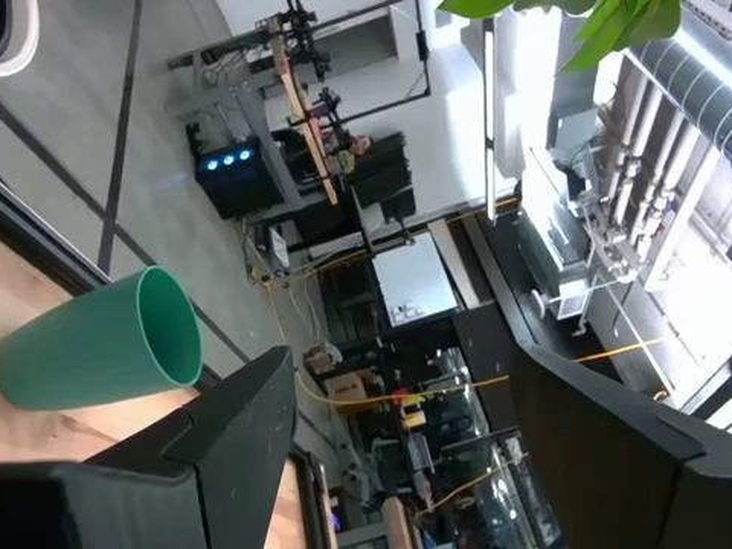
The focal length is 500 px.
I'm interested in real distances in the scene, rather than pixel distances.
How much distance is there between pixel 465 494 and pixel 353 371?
4.870ft

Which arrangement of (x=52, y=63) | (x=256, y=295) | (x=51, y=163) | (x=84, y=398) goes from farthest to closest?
(x=256, y=295) → (x=52, y=63) → (x=51, y=163) → (x=84, y=398)

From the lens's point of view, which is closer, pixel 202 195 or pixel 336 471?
pixel 202 195

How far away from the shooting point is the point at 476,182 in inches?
203.28

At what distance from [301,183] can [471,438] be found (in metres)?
2.69

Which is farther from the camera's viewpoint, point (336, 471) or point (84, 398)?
point (336, 471)

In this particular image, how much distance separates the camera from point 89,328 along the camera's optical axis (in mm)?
279

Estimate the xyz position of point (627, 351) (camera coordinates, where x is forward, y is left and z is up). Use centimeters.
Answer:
(480.2, -252.8, -74.7)

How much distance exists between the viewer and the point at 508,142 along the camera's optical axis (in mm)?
4879

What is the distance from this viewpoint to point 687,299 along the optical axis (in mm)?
3910

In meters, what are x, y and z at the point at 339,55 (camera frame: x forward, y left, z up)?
(4.072, 0.223, 1.801)

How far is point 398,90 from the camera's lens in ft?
14.26

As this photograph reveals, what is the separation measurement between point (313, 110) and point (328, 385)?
8.521ft

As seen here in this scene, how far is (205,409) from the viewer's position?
73 mm

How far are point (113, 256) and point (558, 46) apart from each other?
350.5cm

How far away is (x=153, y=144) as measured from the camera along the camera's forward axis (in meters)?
2.88

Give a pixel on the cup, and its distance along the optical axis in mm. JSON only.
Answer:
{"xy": [104, 356], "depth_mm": 276}

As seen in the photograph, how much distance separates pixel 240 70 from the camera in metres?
3.52
